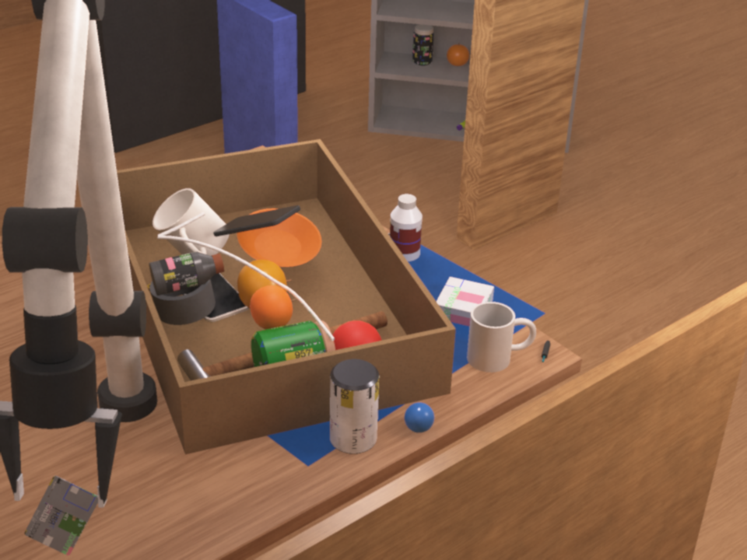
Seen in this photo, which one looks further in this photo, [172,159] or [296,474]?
[172,159]

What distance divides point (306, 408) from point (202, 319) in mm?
305

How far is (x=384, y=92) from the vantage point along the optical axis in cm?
387.7

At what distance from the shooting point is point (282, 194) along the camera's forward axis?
2215 millimetres

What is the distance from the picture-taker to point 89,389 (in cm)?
121.8

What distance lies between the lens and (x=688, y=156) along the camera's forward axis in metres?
3.706

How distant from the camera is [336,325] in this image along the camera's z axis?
1887mm

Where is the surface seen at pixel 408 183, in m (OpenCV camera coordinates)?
(0.101, -0.281, 3.529)

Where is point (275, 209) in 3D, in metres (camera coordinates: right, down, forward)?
(-0.159, -0.115, 1.985)

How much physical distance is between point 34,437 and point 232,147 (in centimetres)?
188.2

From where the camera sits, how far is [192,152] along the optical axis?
364.7cm

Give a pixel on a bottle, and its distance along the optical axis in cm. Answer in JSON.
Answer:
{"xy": [406, 227], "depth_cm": 204.7}

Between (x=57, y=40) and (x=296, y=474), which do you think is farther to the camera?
(x=296, y=474)

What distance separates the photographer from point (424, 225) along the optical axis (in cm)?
333.9

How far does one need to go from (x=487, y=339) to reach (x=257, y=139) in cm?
169.0

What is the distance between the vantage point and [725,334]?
61.58 inches

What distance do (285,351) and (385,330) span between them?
0.747ft

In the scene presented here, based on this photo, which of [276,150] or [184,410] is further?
[276,150]
